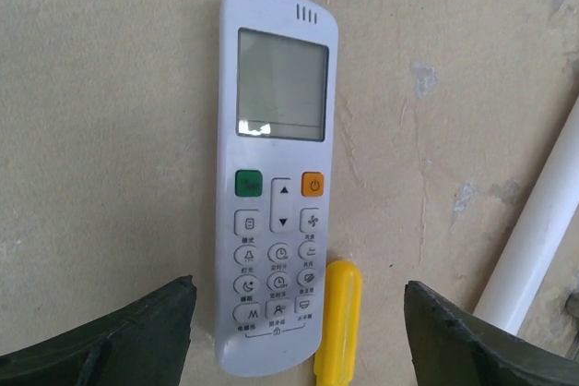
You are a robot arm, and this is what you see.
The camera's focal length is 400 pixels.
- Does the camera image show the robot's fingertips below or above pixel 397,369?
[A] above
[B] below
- A
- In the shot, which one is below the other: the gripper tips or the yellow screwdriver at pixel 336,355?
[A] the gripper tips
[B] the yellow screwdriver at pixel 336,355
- B
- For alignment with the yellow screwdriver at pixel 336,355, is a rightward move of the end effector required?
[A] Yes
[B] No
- A
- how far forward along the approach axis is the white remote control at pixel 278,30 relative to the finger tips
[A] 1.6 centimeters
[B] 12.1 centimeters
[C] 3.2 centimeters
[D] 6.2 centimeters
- D
